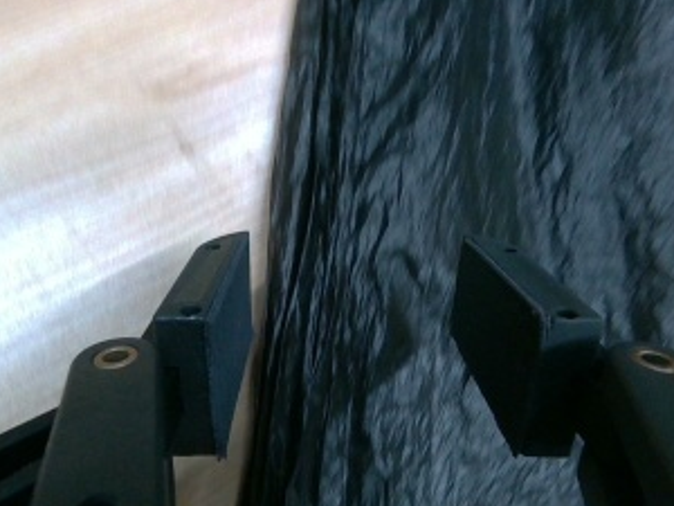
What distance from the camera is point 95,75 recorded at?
123 millimetres

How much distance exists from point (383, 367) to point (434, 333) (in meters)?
0.02

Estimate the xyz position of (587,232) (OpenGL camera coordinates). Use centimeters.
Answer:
(7.1, 0.6, -14.3)

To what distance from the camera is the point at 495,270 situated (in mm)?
87

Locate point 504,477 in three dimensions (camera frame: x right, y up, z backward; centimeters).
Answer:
(4.2, -5.6, -12.3)

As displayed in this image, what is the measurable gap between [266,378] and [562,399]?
6.3 centimetres

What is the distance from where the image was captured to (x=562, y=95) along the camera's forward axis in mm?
149

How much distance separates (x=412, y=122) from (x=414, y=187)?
1.9 centimetres

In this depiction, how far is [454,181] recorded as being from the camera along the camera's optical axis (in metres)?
0.14

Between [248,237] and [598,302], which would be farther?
[598,302]

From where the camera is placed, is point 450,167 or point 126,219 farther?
point 450,167

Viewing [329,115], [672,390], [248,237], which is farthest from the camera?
[329,115]

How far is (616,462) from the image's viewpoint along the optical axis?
2.57 inches

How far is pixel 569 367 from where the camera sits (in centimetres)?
7.4

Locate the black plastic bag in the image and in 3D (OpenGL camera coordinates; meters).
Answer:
(486,167), at (0.042, 0.024, -0.140)

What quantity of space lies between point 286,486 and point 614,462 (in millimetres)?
68

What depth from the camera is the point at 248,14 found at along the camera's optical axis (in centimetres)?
14.2

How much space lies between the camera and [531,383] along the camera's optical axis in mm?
75
